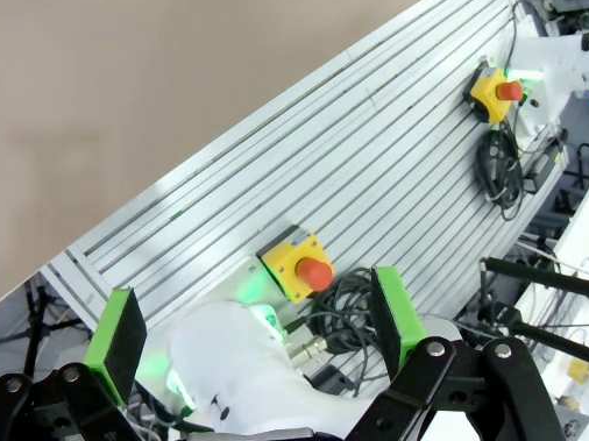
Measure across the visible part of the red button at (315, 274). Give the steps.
Physical size ≈ 5.0 cm
Opposite edges: (296, 265), (331, 282)
Size in the image = √((331 - 296)² + (282 - 265)²) = 39 px
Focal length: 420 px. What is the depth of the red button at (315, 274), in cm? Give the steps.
Depth = focal length · physical size / size in the image = 420 · 5.0 / 39 = 53.8 cm
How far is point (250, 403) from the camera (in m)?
0.371
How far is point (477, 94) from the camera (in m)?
0.686
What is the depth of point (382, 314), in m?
0.116
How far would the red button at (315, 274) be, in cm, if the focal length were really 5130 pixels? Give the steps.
Depth = focal length · physical size / size in the image = 5130 · 5.0 / 39 = 657.7 cm
